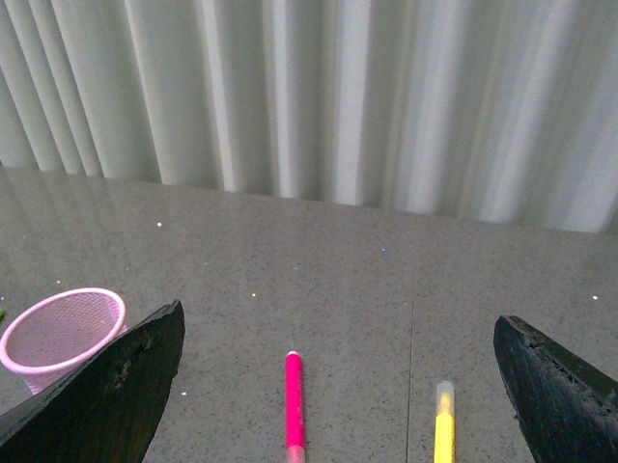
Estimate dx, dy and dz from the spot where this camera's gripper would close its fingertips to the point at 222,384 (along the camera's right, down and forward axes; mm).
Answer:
(-91, 120, 269)

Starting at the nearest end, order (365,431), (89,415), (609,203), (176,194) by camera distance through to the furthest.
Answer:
1. (89,415)
2. (365,431)
3. (609,203)
4. (176,194)

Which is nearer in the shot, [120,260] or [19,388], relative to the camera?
[19,388]

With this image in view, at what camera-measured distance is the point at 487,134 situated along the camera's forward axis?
61.0 cm

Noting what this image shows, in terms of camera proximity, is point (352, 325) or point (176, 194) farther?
point (176, 194)

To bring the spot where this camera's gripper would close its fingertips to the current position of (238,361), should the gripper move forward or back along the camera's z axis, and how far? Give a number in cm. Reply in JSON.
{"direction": "forward", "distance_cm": 29.3}

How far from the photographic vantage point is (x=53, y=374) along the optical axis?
0.268 m

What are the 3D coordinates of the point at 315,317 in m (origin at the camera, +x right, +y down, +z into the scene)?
(0.007, 0.095, 0.447)

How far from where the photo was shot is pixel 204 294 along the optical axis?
0.482 m

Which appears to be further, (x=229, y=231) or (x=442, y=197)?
(x=442, y=197)

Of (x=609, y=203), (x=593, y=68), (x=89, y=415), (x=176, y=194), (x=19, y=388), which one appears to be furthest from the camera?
(x=176, y=194)

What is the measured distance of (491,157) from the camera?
621 mm

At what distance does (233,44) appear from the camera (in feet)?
2.021

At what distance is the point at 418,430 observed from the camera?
1.081 feet

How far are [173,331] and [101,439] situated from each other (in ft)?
0.093

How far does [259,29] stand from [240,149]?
0.202 metres

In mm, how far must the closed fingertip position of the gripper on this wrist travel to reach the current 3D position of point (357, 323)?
351

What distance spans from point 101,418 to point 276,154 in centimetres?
66.6

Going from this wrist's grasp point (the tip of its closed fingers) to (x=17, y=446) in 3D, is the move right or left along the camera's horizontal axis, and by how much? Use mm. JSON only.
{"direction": "left", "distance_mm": 52}

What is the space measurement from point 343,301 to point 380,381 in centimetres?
12.0

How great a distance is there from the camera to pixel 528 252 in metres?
0.570

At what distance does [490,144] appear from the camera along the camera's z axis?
61.4 cm

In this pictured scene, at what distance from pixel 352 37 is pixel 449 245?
342 mm

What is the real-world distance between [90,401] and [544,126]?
2.196 feet

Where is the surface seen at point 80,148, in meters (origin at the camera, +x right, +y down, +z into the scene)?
(-0.460, -0.178, 0.768)

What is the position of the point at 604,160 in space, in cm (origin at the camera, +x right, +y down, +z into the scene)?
(44.0, -11.3, 56.6)

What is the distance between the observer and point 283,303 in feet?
1.535
